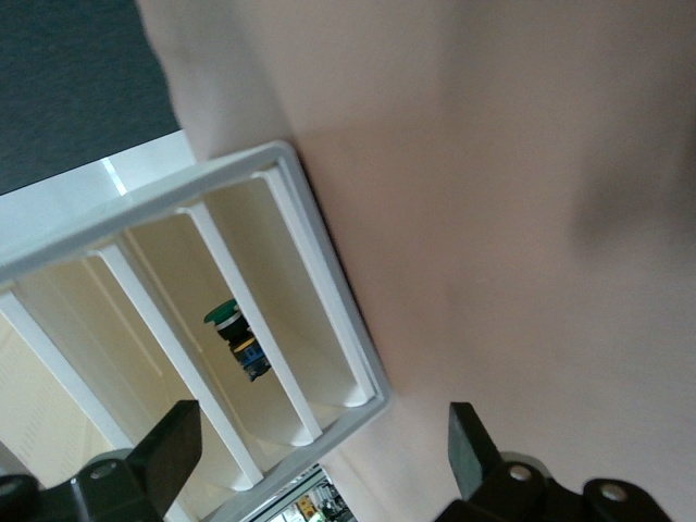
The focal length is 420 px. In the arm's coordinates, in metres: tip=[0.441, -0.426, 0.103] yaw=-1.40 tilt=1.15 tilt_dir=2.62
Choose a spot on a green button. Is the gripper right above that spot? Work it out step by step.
Green button: pixel (231, 338)
Going straight down, the gripper lands at: (515, 287)
Error right in the picture ~ -0.191 m
Error up in the picture ~ -0.196 m
Picture right, in the arm's axes = (cos(yaw), sin(yaw)) = (cos(-1.40), sin(-1.40)) = (0.170, -0.985)
Picture up, in the arm's axes = (-sin(yaw), cos(yaw)) = (0.985, 0.170)
Move = error right * picture right + error up * picture up = -0.191 * (0.170, -0.985) + (-0.196) * (0.985, 0.170) = (-0.226, 0.155) m
Target = tip + move = (0.441, -0.426) + (-0.226, 0.155) = (0.215, -0.271) m
Length of the move = sqrt((-0.226)**2 + 0.155**2) = 0.274 m
Lined up (within 0.02 m)? 0.274 >= 0.02, so no
